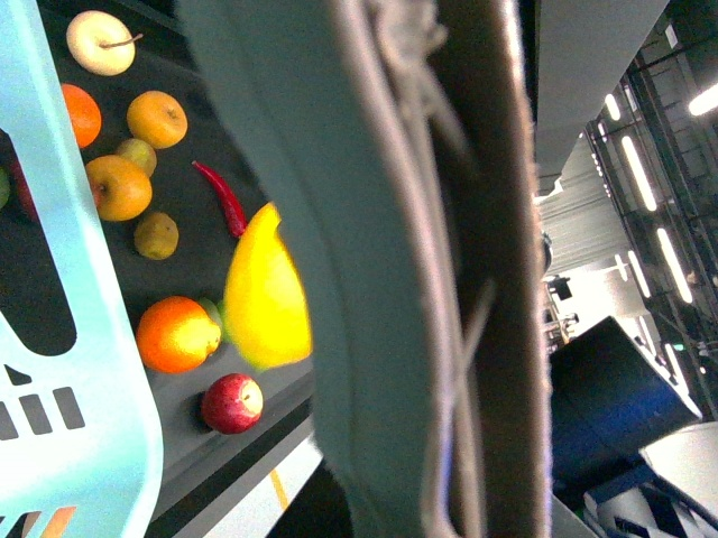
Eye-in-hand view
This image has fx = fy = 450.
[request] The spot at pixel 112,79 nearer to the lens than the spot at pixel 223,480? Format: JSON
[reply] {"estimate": false}
